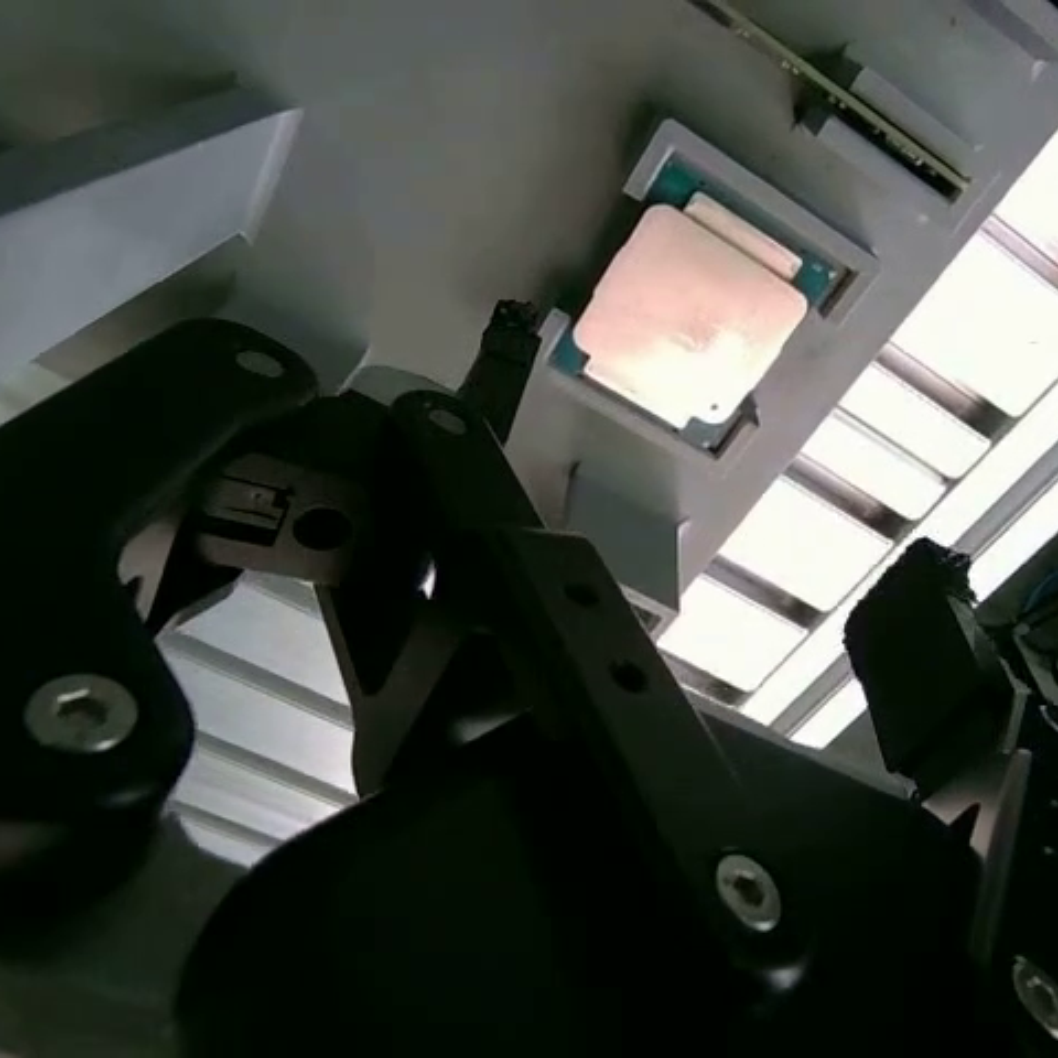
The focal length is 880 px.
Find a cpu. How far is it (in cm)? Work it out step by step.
Pixel: (691, 320)
Edges: (631, 403), (750, 225)
Size in the image = sqrt((750 - 631)^2 + (403 - 225)^2) = 214 px
Real size: about 4.9 cm
Depth = focal length * real size / size in the image = 880 * 4.9 / 214 = 20.1 cm
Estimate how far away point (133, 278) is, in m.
0.15
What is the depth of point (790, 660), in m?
0.28
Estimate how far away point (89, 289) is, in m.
0.14
